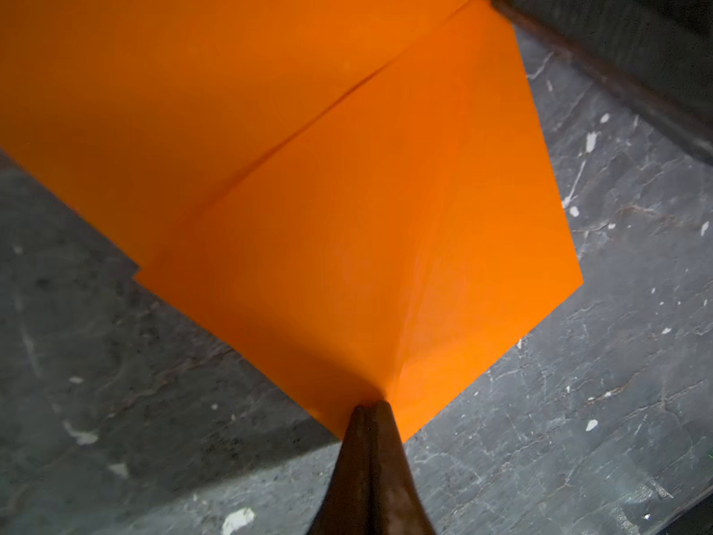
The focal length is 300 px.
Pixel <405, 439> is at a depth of 0.107 metres.
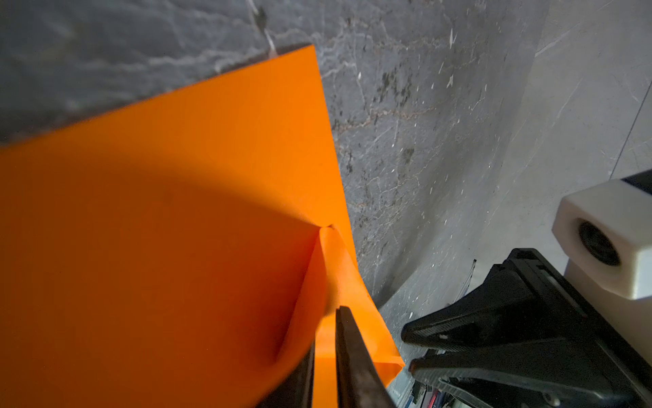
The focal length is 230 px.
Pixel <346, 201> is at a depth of 0.096 metres.
